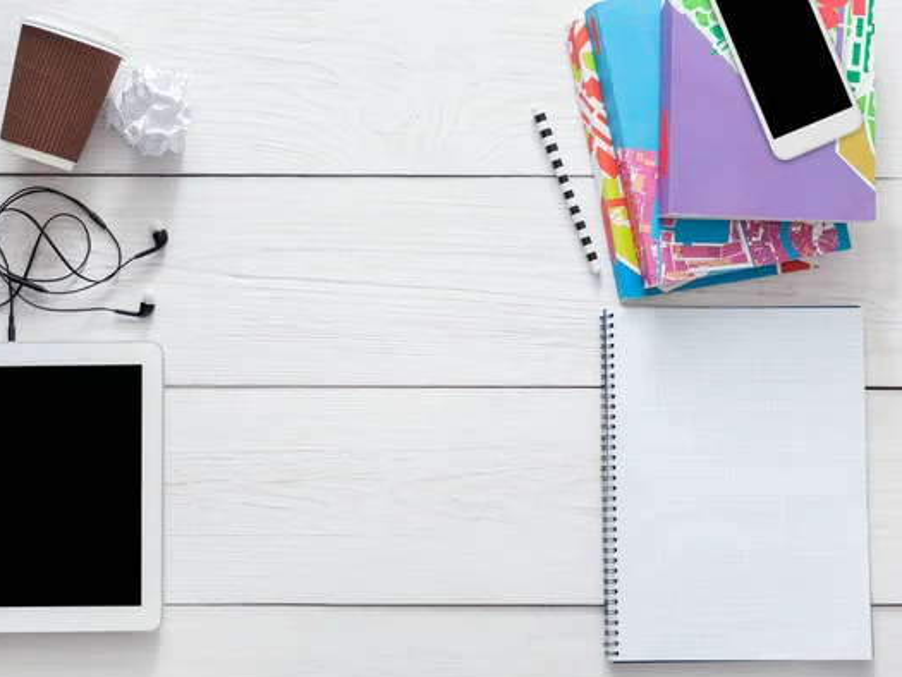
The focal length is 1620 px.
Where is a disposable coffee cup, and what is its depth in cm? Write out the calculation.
Location: (59, 88)
Edge pixels: (36, 160), (78, 19)
Span in the image = √((78 − 36)² + (160 − 19)²) = 147 px
Real span ≈ 11.9 cm
Depth = focal length × real span ÷ span in the image = 1620 × 11.9 ÷ 147 = 131.1 cm
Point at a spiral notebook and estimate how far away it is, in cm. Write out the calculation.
Location: (736, 487)
Edge pixels: (729, 311), (739, 658)
Span in the image = √((739 − 729)² + (658 − 311)²) = 347 px
Real span ≈ 29.5 cm
Depth = focal length × real span ÷ span in the image = 1620 × 29.5 ÷ 347 = 137.7 cm
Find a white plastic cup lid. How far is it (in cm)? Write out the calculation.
Location: (78, 31)
Edge pixels: (26, 18), (124, 47)
Span in the image = √((124 − 26)² + (47 − 18)²) = 102 px
Real span ≈ 8.2 cm
Depth = focal length × real span ÷ span in the image = 1620 × 8.2 ÷ 102 = 130.2 cm
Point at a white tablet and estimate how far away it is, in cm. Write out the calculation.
Location: (50, 488)
Edge pixels: (47, 629), (57, 344)
Span in the image = √((57 − 47)² + (629 − 344)²) = 285 px
Real span ≈ 23.8 cm
Depth = focal length × real span ÷ span in the image = 1620 × 23.8 ÷ 285 = 135.3 cm
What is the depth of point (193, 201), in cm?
138.0
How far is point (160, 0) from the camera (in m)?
1.381
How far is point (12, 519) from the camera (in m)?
1.348
